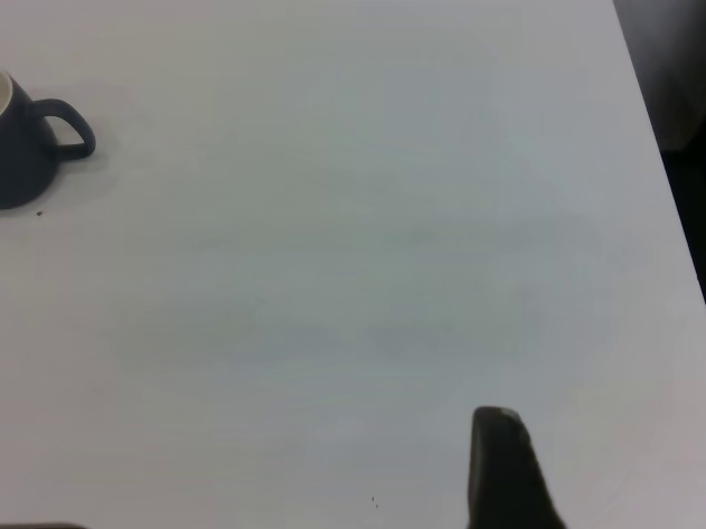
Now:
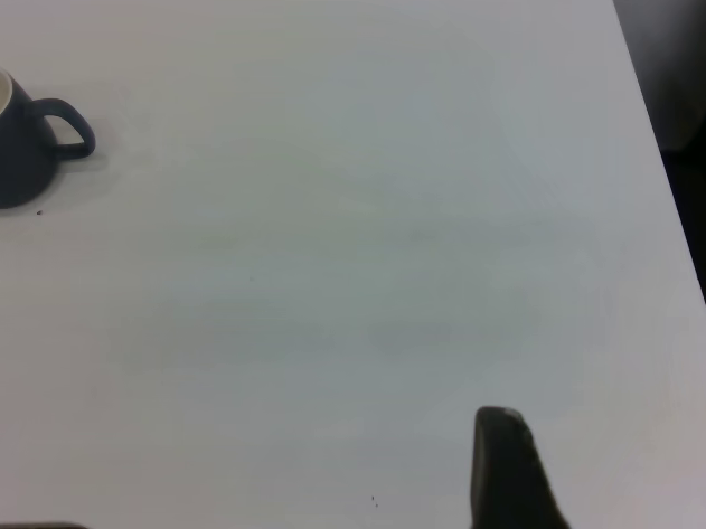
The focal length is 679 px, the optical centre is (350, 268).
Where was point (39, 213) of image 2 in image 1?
[39, 213]
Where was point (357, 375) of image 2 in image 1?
[357, 376]
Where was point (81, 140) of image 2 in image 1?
[81, 141]
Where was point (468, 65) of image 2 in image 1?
[468, 66]
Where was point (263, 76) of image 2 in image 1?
[263, 77]
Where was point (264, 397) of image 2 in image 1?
[264, 398]
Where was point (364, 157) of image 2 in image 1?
[364, 158]
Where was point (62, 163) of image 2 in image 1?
[62, 164]
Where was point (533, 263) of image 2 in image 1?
[533, 264]
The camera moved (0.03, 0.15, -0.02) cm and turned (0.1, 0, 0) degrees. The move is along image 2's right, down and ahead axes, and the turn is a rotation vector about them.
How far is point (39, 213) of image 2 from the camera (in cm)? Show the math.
Same point in image 1: (39, 213)
Lens distortion: small
Corrected for the turn = (39, 213) rotated by (-0.1, 0, 0) degrees = (39, 214)
Shift in y = 214 - 213 = 1 px, too small to triangulate
Estimated depth ≈ 56.4 cm
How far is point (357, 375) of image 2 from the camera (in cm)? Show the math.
Same point in image 1: (357, 376)
Lens distortion: small
Corrected for the turn = (357, 376) rotated by (-0.1, 0, 0) degrees = (357, 377)
Shift in y = 377 - 375 = 2 px, too small to triangulate
Estimated depth ≈ 49.2 cm
